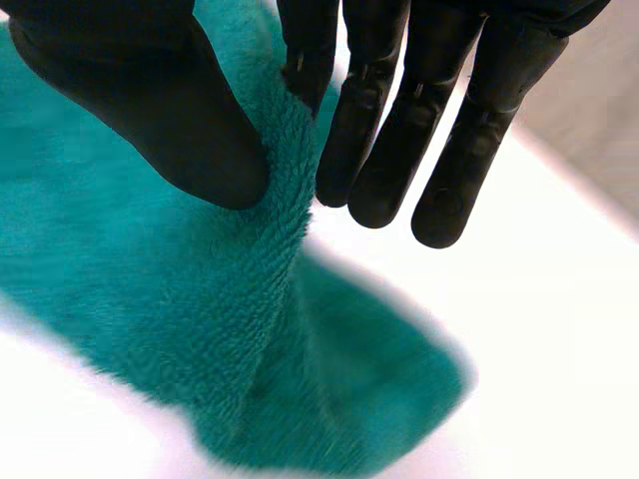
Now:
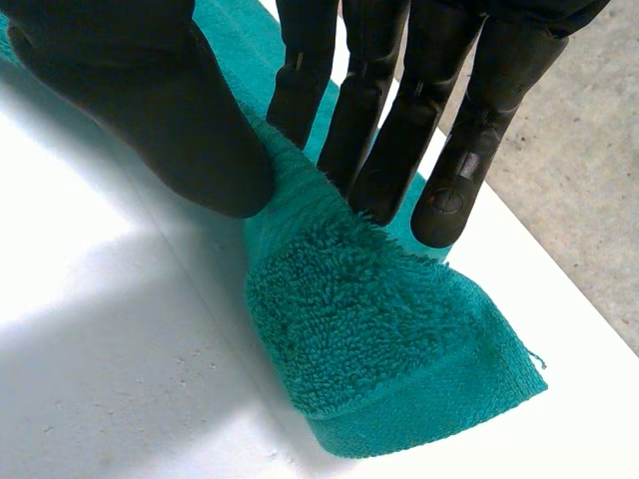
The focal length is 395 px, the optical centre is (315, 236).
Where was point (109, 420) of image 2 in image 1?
out of view
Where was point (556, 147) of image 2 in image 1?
out of view
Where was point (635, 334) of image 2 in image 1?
out of view
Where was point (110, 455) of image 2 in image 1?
out of view
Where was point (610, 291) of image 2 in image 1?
out of view
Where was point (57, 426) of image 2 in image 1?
out of view
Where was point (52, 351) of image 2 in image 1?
out of view
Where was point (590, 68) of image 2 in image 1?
out of view
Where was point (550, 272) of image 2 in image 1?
out of view
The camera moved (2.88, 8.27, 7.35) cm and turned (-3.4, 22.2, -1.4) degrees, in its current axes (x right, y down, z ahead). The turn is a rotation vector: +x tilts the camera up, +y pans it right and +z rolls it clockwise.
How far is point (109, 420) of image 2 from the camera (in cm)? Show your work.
In image 1: out of view, so can't triangulate
Estimated depth ≈ 12.2 cm
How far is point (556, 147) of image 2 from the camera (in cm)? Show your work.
In image 1: out of view, so can't triangulate
Estimated depth ≈ 54.2 cm
